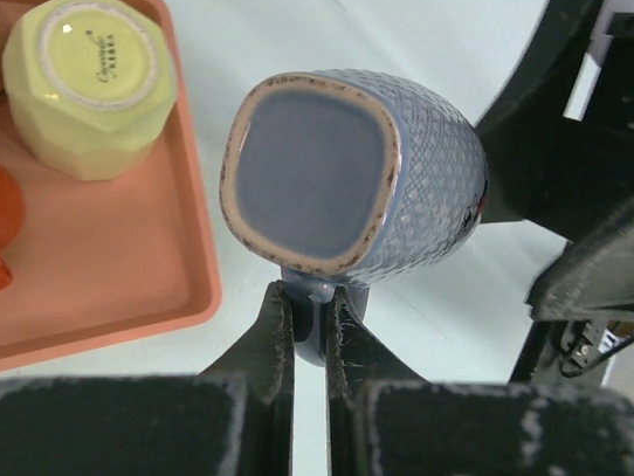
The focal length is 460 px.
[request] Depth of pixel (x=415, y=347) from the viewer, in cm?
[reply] 43.4 cm
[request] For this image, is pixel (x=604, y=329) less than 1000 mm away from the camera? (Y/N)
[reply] Y
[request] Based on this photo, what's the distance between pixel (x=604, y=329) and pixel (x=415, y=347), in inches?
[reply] 11.5 in
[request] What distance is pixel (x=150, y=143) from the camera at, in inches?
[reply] 9.5 in
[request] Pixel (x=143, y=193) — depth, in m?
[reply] 0.313 m
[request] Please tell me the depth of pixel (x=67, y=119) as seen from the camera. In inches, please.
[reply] 7.8 in
